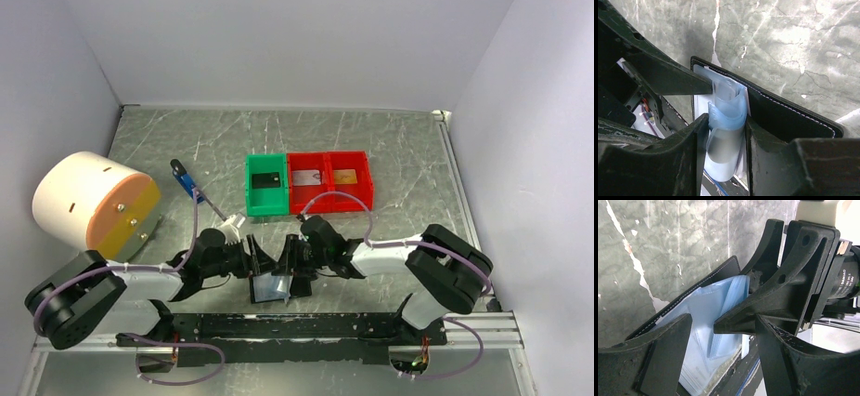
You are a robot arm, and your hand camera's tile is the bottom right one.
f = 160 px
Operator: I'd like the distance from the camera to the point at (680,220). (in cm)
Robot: About 15 cm.
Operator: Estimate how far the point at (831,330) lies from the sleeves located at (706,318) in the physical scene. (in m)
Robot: About 0.95 m.
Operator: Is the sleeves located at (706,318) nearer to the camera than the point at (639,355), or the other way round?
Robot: The point at (639,355).
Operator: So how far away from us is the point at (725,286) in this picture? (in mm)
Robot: About 166 mm.
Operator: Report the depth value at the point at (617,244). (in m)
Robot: About 0.11 m.
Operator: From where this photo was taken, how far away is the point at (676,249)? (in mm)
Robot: About 150 mm.
